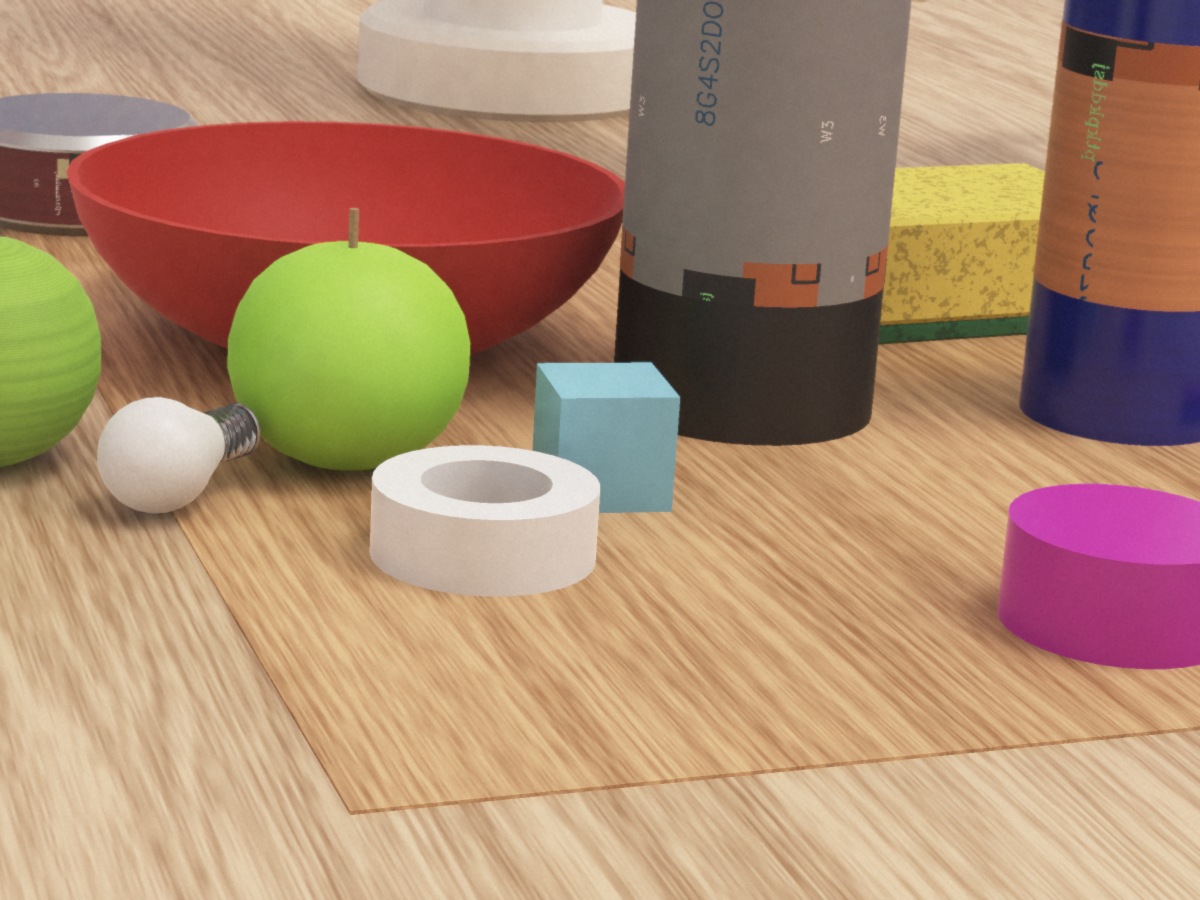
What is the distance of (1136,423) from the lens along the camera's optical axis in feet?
2.54

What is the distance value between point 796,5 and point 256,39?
0.66 meters

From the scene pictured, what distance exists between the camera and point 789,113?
28.52 inches

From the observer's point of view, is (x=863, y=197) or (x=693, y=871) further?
(x=863, y=197)

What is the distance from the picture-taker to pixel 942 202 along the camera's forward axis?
0.88 m

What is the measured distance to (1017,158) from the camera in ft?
3.81

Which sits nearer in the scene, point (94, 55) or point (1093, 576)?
point (1093, 576)

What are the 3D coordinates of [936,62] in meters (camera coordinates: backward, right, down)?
(-1.384, 0.172, -0.198)

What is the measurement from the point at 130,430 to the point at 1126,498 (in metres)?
0.24

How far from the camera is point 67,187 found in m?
0.92

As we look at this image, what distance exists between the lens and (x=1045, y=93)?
1317 mm

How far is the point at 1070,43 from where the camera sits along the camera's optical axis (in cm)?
76.1

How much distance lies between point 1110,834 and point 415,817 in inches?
5.37

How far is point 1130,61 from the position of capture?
2.442 feet

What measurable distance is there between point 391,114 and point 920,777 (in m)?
0.67

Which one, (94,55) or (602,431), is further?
(94,55)

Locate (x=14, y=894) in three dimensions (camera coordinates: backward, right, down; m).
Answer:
(-0.482, -0.104, 0.079)
